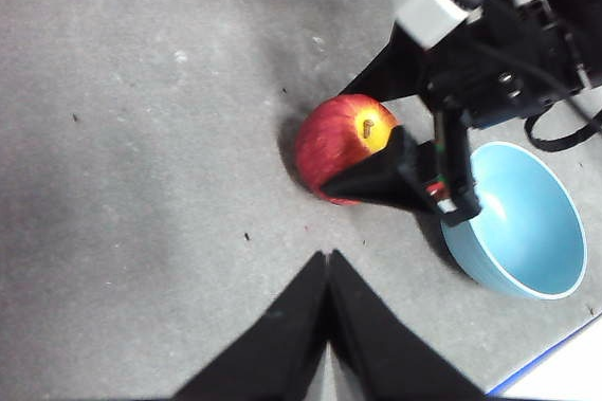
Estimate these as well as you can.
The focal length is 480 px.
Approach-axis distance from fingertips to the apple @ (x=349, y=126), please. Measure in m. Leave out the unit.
0.19

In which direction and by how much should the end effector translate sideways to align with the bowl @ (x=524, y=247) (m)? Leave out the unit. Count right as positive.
0.16

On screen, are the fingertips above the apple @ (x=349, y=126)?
no

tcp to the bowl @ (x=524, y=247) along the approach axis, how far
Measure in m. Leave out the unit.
0.24

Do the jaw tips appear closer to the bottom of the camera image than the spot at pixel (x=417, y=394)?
no

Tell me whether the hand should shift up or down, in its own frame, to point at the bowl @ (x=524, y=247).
down

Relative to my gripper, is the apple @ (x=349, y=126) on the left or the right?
right

